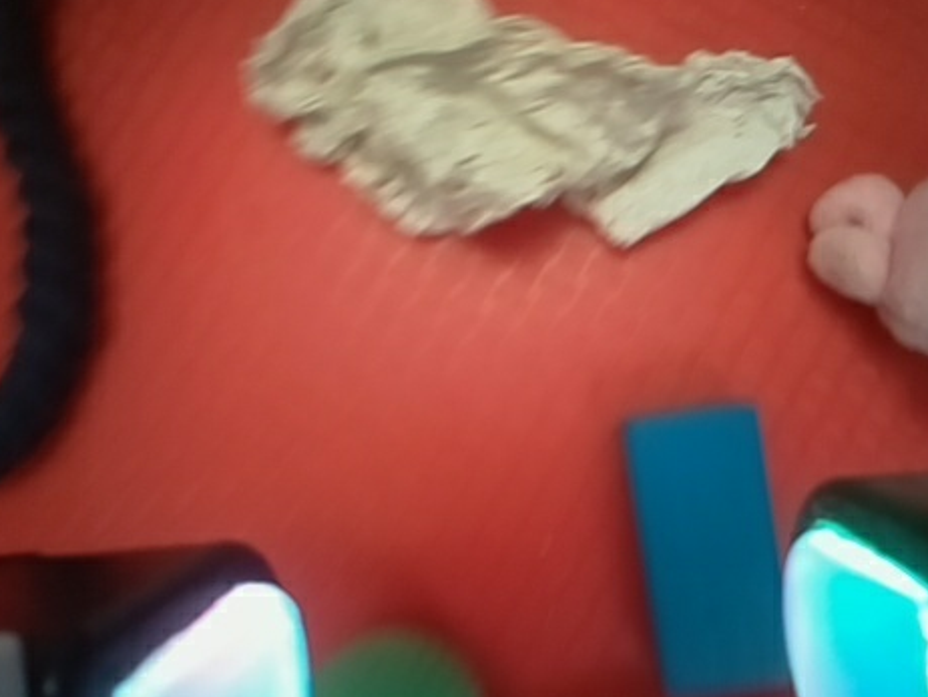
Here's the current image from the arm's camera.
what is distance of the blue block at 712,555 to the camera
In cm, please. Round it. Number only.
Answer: 14
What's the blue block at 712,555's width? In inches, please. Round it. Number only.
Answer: 1
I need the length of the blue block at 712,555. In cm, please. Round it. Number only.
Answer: 6
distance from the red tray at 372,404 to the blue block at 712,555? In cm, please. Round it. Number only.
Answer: 8
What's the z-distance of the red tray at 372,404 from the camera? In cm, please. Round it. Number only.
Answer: 15
